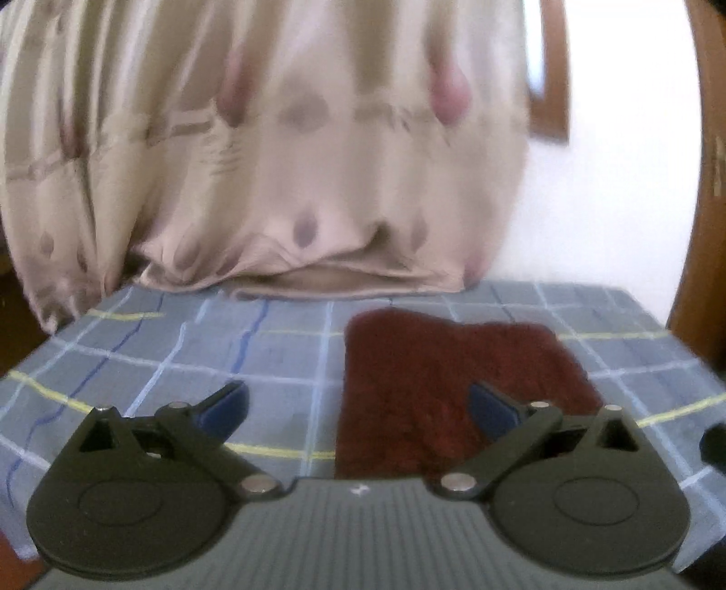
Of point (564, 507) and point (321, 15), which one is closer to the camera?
point (564, 507)

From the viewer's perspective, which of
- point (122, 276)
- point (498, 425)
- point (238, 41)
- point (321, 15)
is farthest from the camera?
point (122, 276)

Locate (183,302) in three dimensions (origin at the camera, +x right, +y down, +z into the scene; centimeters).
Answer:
(-30.1, -0.3, 52.9)

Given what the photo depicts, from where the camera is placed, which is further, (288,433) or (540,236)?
(540,236)

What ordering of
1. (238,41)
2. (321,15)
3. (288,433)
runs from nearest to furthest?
(288,433) → (238,41) → (321,15)

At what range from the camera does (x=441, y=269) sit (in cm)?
66.1

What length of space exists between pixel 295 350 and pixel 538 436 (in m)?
0.389

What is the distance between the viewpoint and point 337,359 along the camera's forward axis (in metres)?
0.428

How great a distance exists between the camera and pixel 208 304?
53.1cm

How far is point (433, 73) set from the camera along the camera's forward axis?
48.8cm

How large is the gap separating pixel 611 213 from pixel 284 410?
0.767 m

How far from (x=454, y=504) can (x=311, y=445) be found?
0.889ft

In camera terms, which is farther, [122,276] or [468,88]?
[122,276]

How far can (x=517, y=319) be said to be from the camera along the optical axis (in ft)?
1.762

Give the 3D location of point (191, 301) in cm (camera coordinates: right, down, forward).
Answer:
(-28.9, -0.6, 53.5)

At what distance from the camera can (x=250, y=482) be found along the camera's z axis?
5.9cm

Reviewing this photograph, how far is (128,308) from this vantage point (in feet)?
1.627

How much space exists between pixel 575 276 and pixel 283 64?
762mm

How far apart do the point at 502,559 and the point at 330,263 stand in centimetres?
63.1

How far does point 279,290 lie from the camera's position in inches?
22.35

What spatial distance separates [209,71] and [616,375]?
0.907 m

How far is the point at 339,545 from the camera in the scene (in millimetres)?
44

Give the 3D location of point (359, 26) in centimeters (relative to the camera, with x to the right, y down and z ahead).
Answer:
(0.0, -50.9, 46.8)
